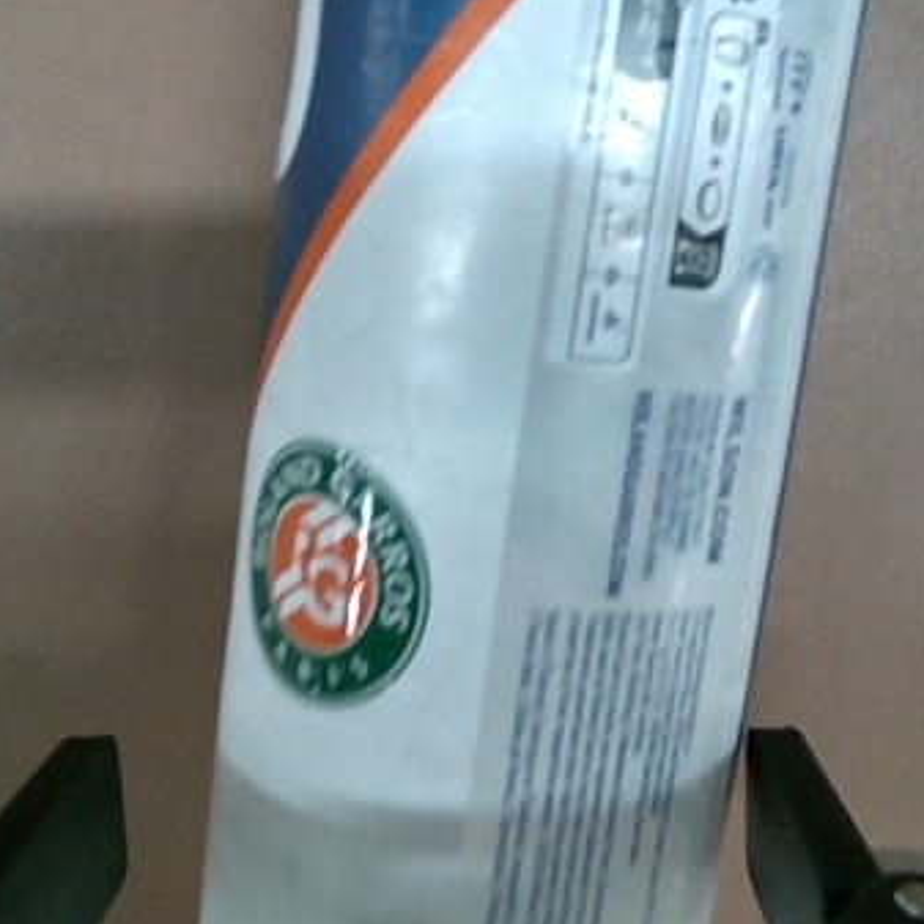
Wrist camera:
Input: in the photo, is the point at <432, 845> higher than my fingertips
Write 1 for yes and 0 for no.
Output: 0
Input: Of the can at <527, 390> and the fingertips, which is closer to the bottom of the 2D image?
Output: the fingertips
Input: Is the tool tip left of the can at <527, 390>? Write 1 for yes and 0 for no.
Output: 1
